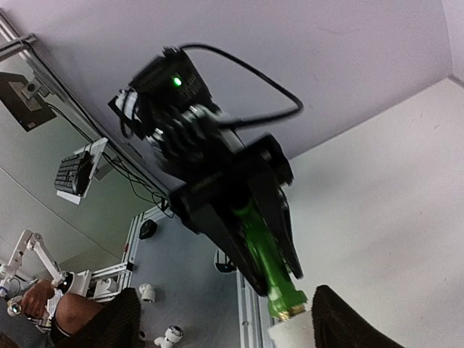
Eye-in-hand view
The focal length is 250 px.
Going by the picture from the wrist, should the gripper shift up or shift down to point at the white fitting located at x=293, y=333?
down
Sideways, where's the white fitting located at x=293, y=333 compared to the fingertips in cm? Number only. Positive means right.
3.7
Estimate depth: the white fitting located at x=293, y=333. Answer in cm. Number only.
12.4
